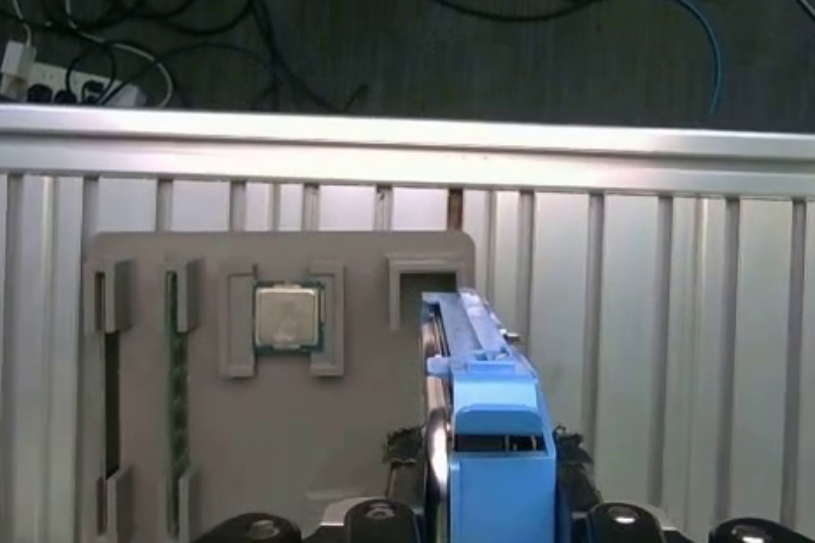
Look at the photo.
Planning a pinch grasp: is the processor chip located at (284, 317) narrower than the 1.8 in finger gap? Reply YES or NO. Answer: YES
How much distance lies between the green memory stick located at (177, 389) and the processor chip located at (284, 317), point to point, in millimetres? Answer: Around 66 mm, point to point.
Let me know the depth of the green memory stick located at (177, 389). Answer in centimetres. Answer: Its depth is about 35.5 cm.
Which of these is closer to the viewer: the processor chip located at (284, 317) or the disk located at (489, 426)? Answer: The nearer one is the disk.
